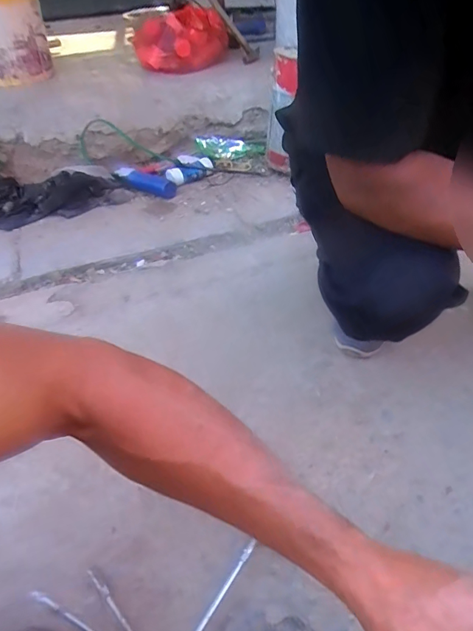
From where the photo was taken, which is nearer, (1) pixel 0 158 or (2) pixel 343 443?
(2) pixel 343 443

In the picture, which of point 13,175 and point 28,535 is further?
point 13,175

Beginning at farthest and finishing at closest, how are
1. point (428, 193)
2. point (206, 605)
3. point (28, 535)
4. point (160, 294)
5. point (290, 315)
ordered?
point (160, 294) → point (290, 315) → point (28, 535) → point (206, 605) → point (428, 193)

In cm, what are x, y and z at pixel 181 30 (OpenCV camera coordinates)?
(-19.6, -102.1, 157.4)

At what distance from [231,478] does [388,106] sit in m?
0.455

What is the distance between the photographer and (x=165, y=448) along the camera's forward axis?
298 millimetres

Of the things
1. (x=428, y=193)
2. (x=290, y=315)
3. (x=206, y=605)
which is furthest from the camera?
(x=290, y=315)

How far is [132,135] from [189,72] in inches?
16.83

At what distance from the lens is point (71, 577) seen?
0.569 metres

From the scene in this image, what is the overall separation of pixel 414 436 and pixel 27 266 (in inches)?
42.77

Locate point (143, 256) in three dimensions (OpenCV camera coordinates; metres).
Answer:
(-0.253, -0.163, 1.205)

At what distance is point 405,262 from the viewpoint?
450 millimetres

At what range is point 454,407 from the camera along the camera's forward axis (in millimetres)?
713

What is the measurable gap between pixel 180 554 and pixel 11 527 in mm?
249

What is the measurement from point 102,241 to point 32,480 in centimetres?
75.1

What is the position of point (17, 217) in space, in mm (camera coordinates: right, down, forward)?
(-679, -306, 1374)

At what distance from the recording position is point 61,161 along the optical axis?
1.515m

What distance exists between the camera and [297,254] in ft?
3.848

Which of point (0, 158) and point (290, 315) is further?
point (0, 158)

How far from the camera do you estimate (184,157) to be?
1541mm

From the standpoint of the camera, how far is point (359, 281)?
481 millimetres

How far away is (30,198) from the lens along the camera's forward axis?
1426mm

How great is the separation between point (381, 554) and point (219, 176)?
1396 millimetres
